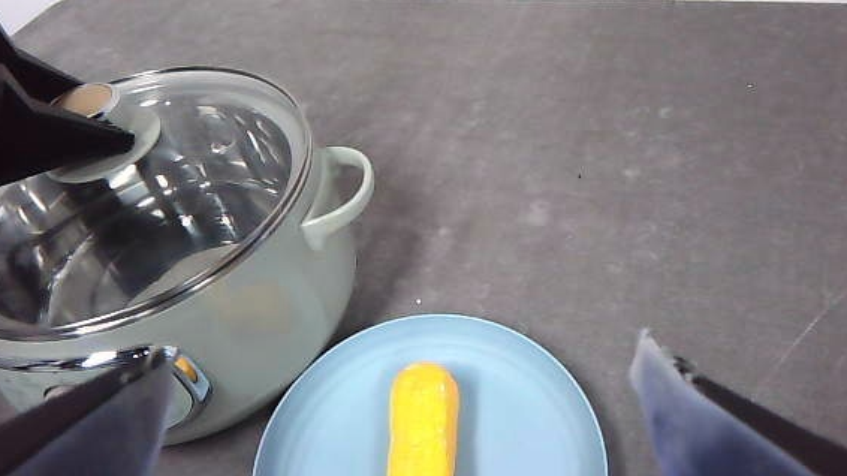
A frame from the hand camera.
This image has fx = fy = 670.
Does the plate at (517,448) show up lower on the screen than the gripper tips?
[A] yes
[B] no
[A] yes
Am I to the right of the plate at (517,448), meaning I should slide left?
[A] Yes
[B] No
[B] No
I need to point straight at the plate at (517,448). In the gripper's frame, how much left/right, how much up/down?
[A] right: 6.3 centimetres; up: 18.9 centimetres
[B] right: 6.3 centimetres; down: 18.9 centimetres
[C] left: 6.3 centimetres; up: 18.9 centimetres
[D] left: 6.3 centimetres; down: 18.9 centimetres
[B] right: 6.3 centimetres; down: 18.9 centimetres
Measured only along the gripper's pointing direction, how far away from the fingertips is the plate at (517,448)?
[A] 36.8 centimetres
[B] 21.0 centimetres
[B] 21.0 centimetres
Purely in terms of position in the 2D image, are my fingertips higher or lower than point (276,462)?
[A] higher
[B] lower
[A] higher
